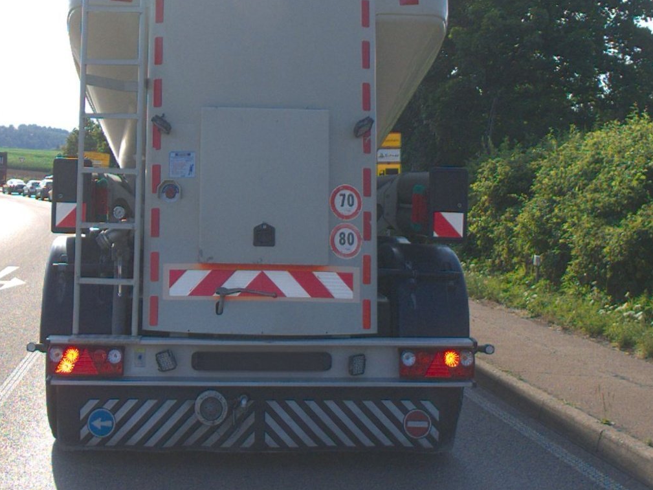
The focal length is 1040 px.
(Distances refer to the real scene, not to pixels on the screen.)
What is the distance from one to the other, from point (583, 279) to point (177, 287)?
8694 millimetres

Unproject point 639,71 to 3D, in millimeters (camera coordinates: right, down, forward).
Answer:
(7598, -4065, 26298)

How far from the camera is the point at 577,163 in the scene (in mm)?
15314

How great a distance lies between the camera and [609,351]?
34.2 ft

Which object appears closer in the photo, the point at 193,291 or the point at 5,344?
the point at 193,291

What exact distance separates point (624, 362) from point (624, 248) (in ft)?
9.47

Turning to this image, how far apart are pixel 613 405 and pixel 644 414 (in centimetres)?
29

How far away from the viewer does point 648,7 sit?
83.6ft

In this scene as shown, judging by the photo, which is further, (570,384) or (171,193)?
(570,384)

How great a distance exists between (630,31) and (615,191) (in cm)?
1463

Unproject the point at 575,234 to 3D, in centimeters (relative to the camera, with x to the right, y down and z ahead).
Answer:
(339, -14, 1479)

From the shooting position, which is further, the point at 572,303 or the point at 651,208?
the point at 572,303

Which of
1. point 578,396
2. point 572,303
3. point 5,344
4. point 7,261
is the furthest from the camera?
point 7,261

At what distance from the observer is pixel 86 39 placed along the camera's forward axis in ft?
21.0

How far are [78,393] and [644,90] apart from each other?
2470cm

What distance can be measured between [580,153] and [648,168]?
10.0 feet

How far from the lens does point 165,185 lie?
593 cm

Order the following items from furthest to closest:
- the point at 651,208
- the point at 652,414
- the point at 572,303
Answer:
the point at 572,303 → the point at 651,208 → the point at 652,414

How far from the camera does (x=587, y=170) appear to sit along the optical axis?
14.9 m

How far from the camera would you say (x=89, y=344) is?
584cm

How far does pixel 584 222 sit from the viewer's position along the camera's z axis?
536 inches

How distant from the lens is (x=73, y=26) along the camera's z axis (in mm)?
5717

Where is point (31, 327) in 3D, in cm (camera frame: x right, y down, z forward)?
(-334, 90, 1164)
